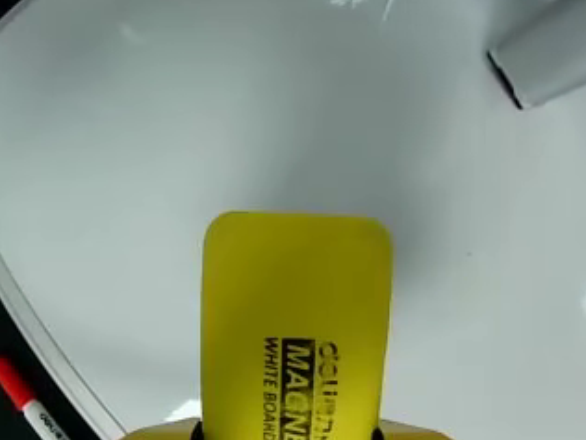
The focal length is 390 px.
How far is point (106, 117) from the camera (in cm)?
20.9
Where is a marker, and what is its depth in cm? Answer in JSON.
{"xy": [15, 387], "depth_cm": 19.6}
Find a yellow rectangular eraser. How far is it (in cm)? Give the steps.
Pixel: (297, 284)
Edges: (203, 387), (380, 394)
Apparent size = sqrt((380 - 203)^2 + (394 - 387)^2) = 177 px
True size ≈ 4.5 cm
Distance = focal length * true size / apparent size = 390 * 4.5 / 177 = 9.9 cm
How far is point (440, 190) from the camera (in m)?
0.21
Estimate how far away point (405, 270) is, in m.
0.21
